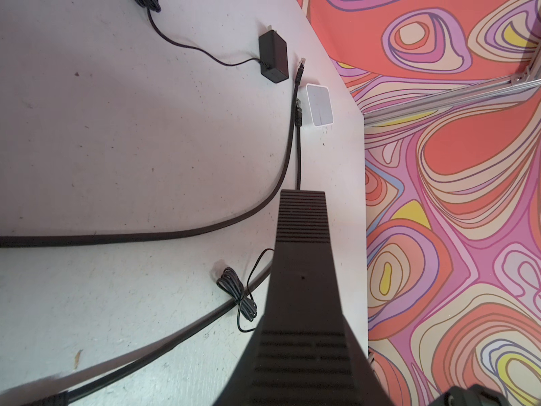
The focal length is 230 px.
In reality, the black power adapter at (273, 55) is 0.039m wide.
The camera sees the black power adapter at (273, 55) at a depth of 0.303m.
